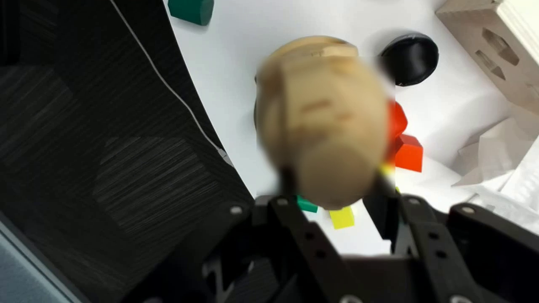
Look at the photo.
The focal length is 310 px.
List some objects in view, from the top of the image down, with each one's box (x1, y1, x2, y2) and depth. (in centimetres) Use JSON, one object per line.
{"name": "black round object", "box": [381, 33, 439, 86], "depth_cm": 33.4}
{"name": "red block", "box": [389, 100, 408, 141], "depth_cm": 36.7}
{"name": "white crumpled paper", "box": [453, 107, 539, 234], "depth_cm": 30.7}
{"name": "red block", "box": [395, 134, 423, 172], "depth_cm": 37.6}
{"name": "yellow block", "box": [329, 206, 354, 229], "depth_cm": 44.4}

